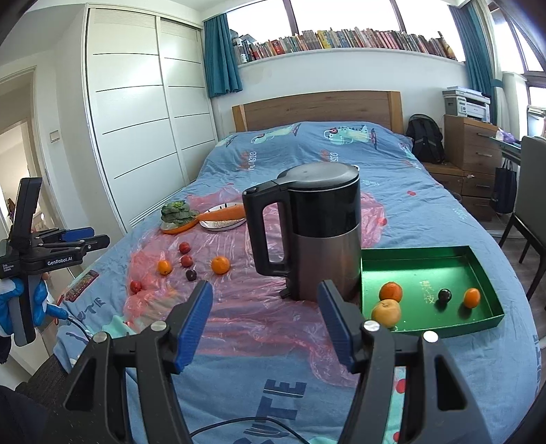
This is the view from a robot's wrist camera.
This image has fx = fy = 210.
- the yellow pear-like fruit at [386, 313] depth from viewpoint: 27.9 cm
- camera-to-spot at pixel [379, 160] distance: 118.1 cm
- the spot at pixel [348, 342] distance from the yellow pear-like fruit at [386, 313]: 27.5 cm
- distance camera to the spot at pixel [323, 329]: 31.4 cm
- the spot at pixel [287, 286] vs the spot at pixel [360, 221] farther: the spot at pixel [287, 286]
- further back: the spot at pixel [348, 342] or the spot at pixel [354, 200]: the spot at pixel [354, 200]
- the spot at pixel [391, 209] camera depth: 63.6 cm
